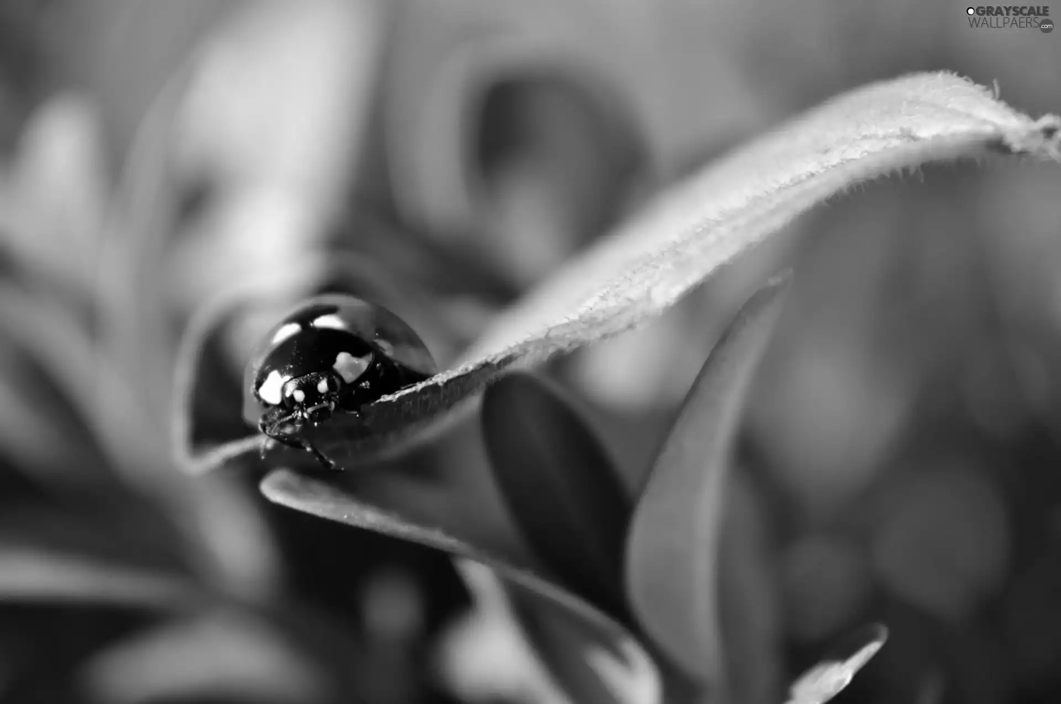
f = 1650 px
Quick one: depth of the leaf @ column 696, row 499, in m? It's about 0.048 metres away.
